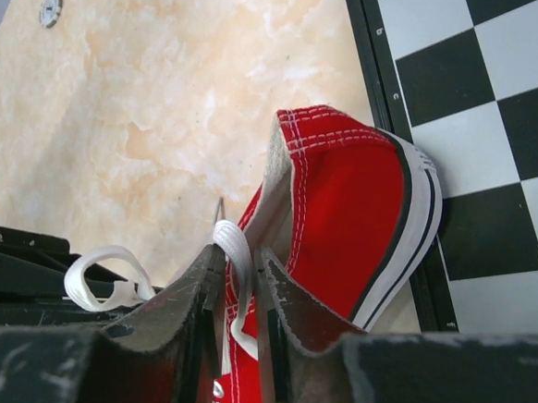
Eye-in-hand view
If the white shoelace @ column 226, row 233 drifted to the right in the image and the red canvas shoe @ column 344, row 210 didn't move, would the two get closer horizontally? yes
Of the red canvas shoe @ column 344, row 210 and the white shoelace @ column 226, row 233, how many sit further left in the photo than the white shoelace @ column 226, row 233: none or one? none
